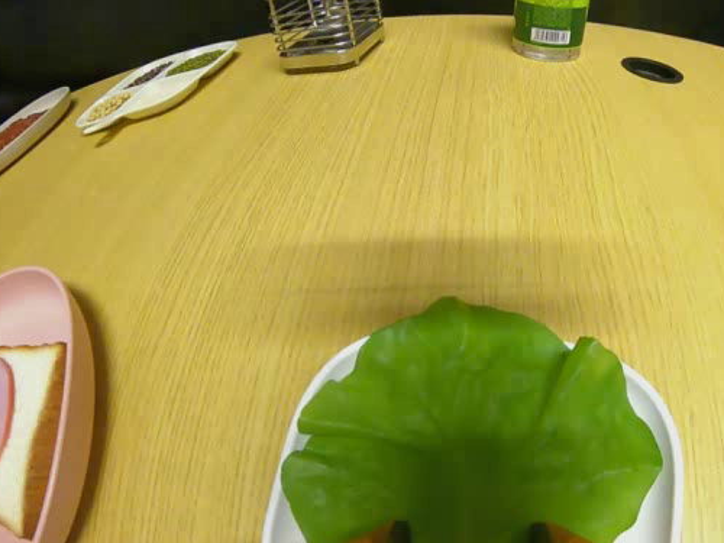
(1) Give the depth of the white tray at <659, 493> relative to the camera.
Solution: approximately 0.122 m
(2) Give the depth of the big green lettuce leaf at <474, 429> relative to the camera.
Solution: approximately 0.147 m
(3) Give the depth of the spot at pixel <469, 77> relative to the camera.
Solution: approximately 0.349 m
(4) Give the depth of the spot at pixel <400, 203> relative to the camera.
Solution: approximately 0.254 m
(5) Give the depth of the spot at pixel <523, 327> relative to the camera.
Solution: approximately 0.166 m
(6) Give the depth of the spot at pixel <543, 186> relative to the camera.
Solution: approximately 0.245 m
